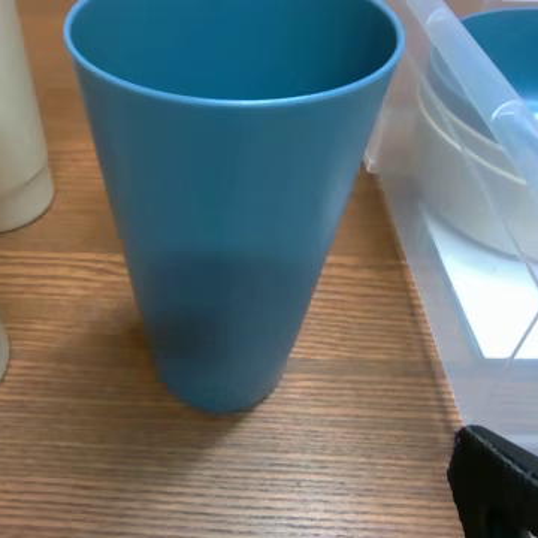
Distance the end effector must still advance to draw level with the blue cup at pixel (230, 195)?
About 1.9 in.
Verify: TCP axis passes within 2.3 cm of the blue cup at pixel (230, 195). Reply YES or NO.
NO.
